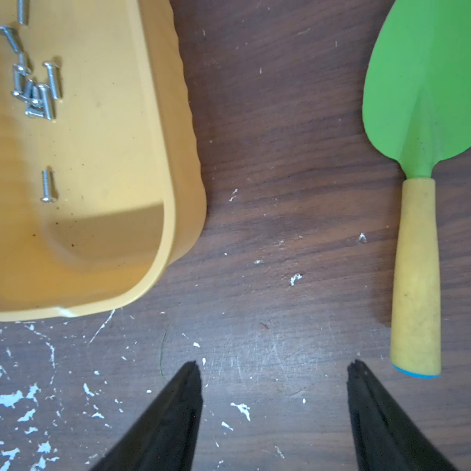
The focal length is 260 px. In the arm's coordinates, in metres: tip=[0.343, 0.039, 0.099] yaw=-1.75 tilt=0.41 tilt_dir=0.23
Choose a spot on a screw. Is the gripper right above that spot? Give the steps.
Screw: at (9, 31)
Where the gripper would land: (293, 296)
Offset right in the image: about -0.217 m
Offset up in the image: about 0.180 m
Image right, in the arm's axes = (cos(yaw), sin(yaw)) = (cos(-1.75), sin(-1.75)) = (-0.178, -0.984)
Image up, in the arm's axes = (-sin(yaw), cos(yaw)) = (0.984, -0.178)
Move = offset right * image right + offset up * image up = -0.217 * (-0.178, -0.984) + 0.180 * (0.984, -0.178) = (0.216, 0.181) m
Target = tip + move = (0.343, 0.039) + (0.216, 0.181) = (0.559, 0.220) m
Length of the move = sqrt(0.216^2 + 0.181^2) = 0.282 m
Lined up (within 0.02 m)? 0.282 >= 0.02, so no
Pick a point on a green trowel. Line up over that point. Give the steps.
Green trowel: at (433, 74)
Where the gripper would land: (293, 296)
Offset right in the image: about 0.081 m
Offset up in the image: about 0.132 m
Image right, in the arm's axes = (cos(yaw), sin(yaw)) = (cos(-1.75), sin(-1.75)) = (-0.178, -0.984)
Image up, in the arm's axes = (-sin(yaw), cos(yaw)) = (0.984, -0.178)
Move = offset right * image right + offset up * image up = 0.081 * (-0.178, -0.984) + 0.132 * (0.984, -0.178) = (0.115, -0.103) m
Target = tip + move = (0.343, 0.039) + (0.115, -0.103) = (0.458, -0.064) m
Length of the move = sqrt(0.115^2 + (-0.103)^2) = 0.154 m
Lined up before moving (within 0.02 m)? 0.154 >= 0.02, so no
